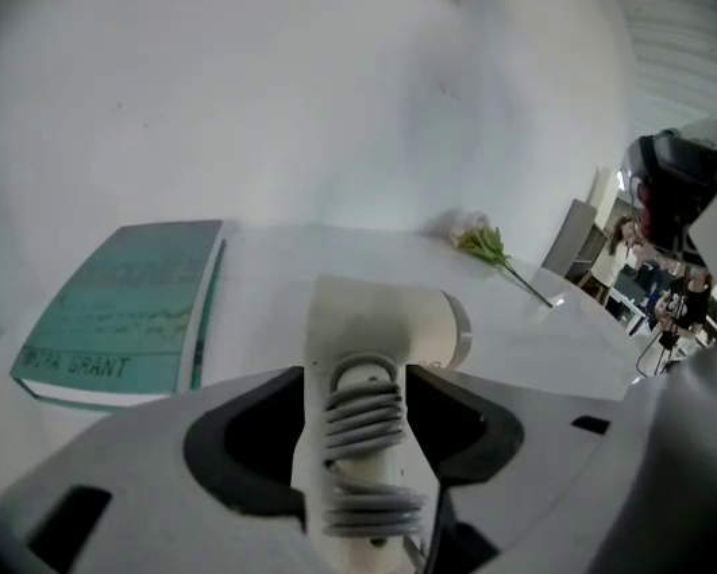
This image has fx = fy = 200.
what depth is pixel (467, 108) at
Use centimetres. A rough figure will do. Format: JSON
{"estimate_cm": 32}
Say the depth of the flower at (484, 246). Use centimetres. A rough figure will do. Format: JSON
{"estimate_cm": 42}
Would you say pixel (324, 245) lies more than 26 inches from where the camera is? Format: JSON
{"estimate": false}
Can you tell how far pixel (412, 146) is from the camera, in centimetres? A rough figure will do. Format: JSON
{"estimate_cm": 35}
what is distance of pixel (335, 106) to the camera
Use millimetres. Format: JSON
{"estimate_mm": 263}
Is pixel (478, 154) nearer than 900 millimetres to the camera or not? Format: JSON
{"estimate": true}
